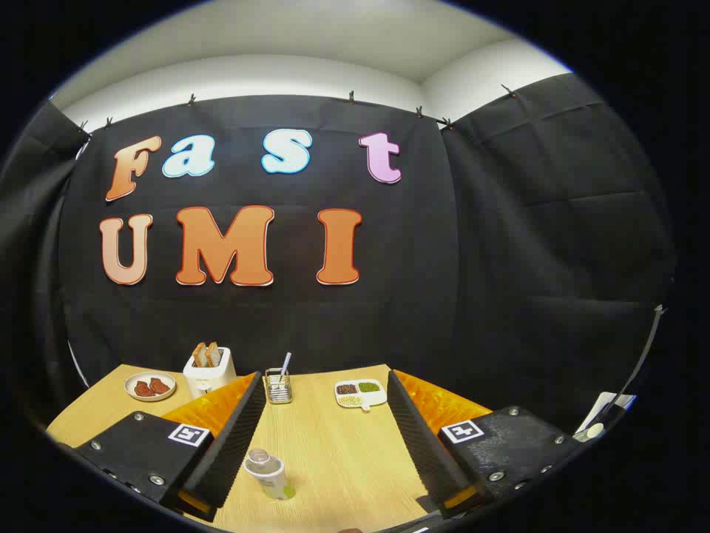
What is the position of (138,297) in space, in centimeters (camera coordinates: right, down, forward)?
(-81.7, 13.0, 64.4)

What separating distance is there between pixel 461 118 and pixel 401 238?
876 mm

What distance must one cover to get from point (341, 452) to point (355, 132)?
124.9cm

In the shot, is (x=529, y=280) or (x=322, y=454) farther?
(x=529, y=280)

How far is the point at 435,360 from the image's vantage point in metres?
0.94

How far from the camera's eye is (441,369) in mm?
946

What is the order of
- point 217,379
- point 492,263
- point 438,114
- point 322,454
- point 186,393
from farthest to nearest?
point 438,114 > point 492,263 > point 186,393 > point 217,379 > point 322,454

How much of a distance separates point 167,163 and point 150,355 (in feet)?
2.99

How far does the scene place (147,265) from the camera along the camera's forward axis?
2.157 ft

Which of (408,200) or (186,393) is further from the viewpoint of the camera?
(408,200)

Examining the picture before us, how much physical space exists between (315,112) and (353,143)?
25.7 centimetres

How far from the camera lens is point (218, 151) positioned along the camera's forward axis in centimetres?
73.5

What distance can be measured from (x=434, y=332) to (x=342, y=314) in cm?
40.5

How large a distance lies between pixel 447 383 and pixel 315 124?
56.95 inches

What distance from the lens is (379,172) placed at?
91.9 cm

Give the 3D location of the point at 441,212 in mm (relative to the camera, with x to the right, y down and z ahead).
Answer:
(383, -271, 991)

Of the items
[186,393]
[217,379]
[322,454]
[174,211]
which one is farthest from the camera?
[174,211]

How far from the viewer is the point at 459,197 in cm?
102.6

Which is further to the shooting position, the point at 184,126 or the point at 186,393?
the point at 184,126

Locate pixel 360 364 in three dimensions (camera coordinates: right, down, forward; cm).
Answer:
(2.9, 42.9, 86.3)

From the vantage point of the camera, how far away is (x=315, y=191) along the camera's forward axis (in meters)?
0.83

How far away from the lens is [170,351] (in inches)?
26.56

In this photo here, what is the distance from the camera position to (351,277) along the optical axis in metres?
0.85
